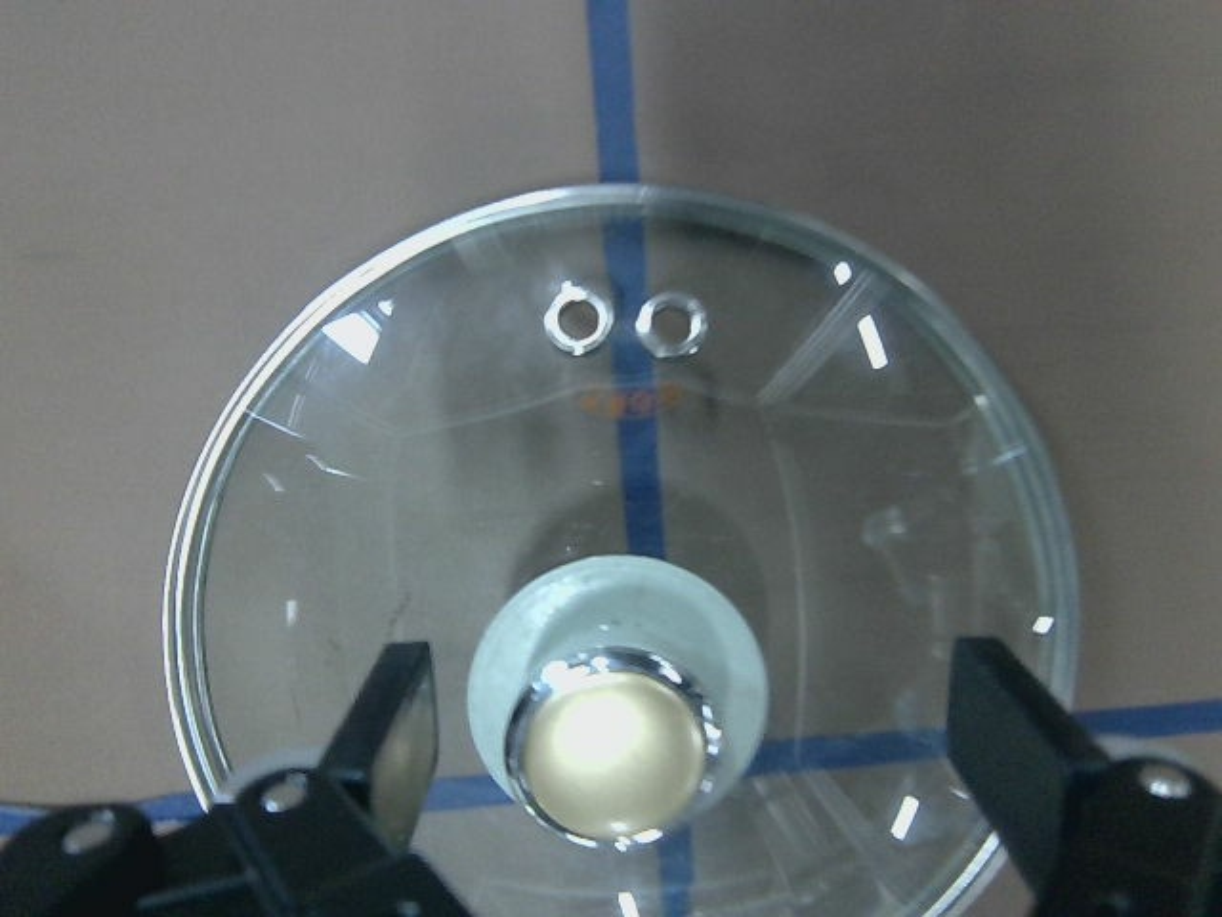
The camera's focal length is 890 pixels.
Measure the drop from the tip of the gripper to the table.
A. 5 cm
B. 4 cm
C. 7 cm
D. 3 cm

C

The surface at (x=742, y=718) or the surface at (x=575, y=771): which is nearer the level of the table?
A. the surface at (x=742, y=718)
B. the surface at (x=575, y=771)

A

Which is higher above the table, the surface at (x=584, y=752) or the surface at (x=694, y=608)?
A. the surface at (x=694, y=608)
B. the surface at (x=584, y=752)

B

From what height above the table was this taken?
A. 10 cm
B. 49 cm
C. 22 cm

C

